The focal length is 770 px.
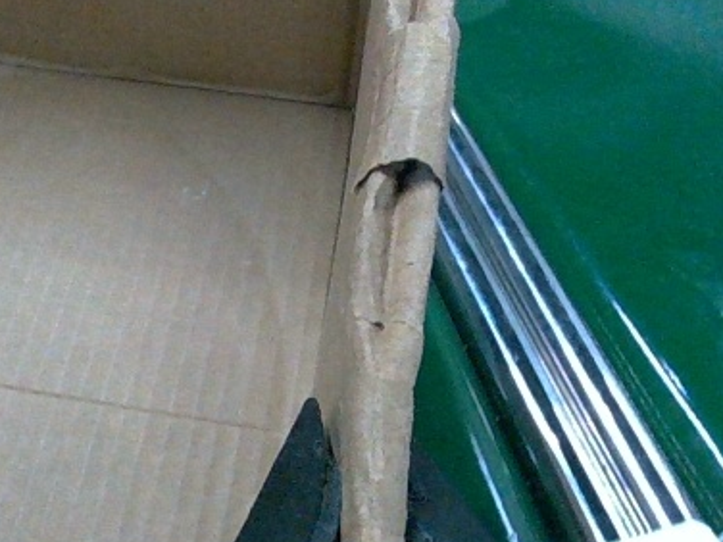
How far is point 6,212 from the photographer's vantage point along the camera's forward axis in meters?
0.290

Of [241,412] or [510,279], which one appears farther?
[510,279]

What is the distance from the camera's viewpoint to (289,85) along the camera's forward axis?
1.057ft

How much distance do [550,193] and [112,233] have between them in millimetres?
334

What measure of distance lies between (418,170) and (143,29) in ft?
0.796

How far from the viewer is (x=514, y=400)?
16.02 inches

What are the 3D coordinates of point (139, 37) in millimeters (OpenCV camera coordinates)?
(-91, -96, 303)

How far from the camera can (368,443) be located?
0.247 ft

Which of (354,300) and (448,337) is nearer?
(354,300)

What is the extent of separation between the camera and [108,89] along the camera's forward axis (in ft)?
1.061

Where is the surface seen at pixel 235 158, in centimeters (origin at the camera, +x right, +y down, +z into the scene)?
(-5.2, -4.6, 31.1)

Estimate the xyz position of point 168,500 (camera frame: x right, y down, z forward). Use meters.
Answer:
(-0.061, 0.073, 0.241)

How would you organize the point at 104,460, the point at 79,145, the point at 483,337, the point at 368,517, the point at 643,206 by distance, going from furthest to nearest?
the point at 643,206
the point at 483,337
the point at 79,145
the point at 104,460
the point at 368,517

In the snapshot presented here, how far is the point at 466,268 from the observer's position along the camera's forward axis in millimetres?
467

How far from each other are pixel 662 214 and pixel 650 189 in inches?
0.95

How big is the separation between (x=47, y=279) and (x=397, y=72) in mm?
216

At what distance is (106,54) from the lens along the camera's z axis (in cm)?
31.4

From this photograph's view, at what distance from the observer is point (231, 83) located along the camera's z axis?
0.323 m

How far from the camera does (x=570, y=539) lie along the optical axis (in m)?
0.356

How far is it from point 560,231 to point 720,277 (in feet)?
0.328

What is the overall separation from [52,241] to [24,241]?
0.037 ft

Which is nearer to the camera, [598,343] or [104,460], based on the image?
[104,460]

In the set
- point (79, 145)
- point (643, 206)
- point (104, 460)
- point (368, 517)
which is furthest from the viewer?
point (643, 206)
